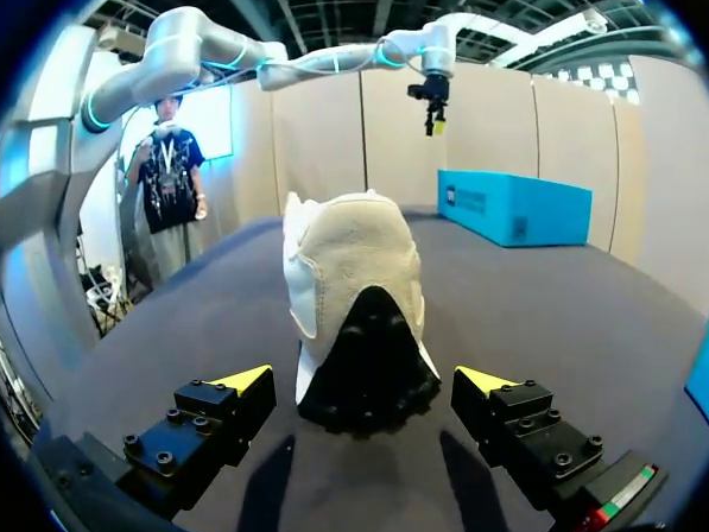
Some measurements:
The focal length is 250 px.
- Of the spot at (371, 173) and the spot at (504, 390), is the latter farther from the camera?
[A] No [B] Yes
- [A]
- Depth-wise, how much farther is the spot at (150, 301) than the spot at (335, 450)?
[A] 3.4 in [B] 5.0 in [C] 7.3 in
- [C]
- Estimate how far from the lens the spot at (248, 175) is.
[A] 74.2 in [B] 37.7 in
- [A]
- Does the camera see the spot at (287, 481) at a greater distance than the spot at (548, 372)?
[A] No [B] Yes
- [A]
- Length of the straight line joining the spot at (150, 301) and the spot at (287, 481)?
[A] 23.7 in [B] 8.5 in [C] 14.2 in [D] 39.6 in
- [C]
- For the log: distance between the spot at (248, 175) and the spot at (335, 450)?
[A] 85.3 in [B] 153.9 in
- [A]
